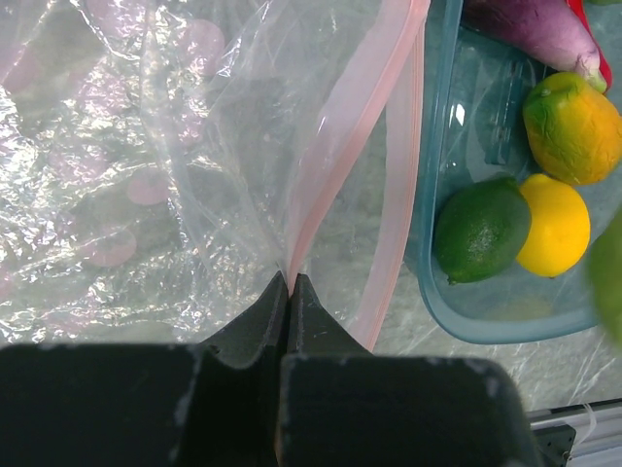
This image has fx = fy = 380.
**Tell me which of pixel (x=596, y=372) and pixel (x=69, y=233) sits nearer to the lens.**
Pixel (x=69, y=233)

**Tell me which of pixel (x=449, y=146) and pixel (x=113, y=85) sits nearer to the lens.**
Pixel (x=113, y=85)

**Tell me which of pixel (x=574, y=41) and pixel (x=54, y=235) sits nearer to the lens.**
Pixel (x=54, y=235)

**Check: pixel (x=366, y=32) nearer than 650 millimetres to camera?**
Yes

